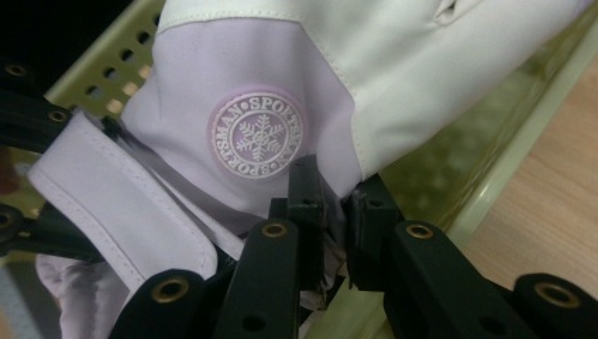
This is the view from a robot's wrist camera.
(1) What's the distance to the basket wall located at x=494, y=175 from the camera position in millimeters? Leave out the unit. Answer N/A if you can't see it.
Solution: 97
(2) Depth reading at the round snowflake badge in millimeters? Leave out the unit. Answer N/A if you can't see it.
Solution: 88
